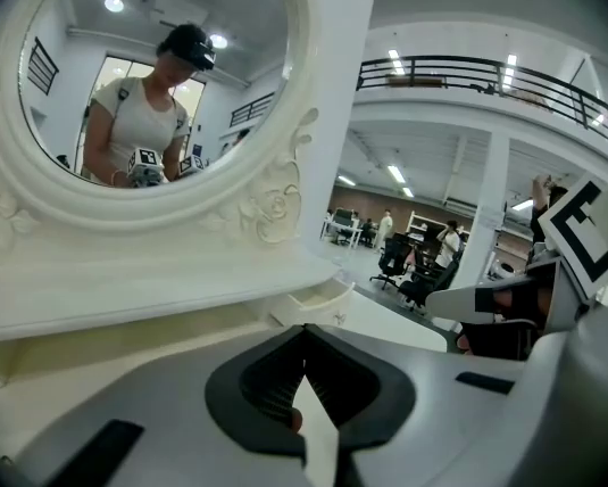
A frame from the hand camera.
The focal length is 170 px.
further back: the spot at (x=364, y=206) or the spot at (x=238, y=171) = the spot at (x=364, y=206)
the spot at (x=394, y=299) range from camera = 2846 millimetres
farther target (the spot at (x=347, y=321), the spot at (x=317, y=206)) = the spot at (x=317, y=206)
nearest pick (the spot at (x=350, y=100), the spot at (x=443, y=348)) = the spot at (x=443, y=348)
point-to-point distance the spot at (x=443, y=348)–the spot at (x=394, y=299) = 3001 millimetres
